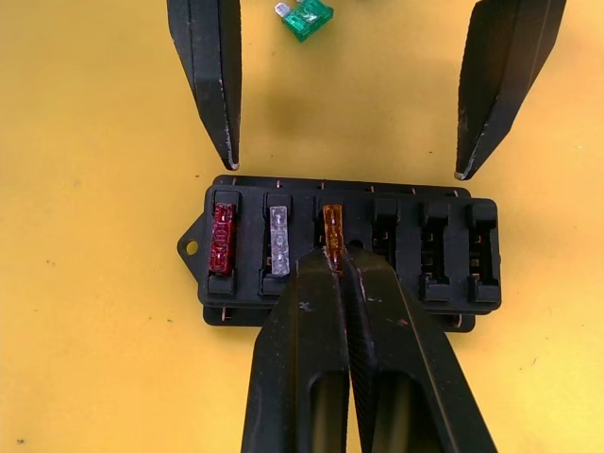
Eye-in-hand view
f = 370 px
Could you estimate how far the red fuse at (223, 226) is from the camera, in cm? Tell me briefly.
Around 10.1 cm.
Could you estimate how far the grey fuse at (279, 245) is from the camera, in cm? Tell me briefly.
Around 10.1 cm.
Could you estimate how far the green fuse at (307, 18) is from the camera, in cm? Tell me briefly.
Around 14.3 cm.
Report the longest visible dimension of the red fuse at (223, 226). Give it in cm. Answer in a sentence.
It's about 1.9 cm long.
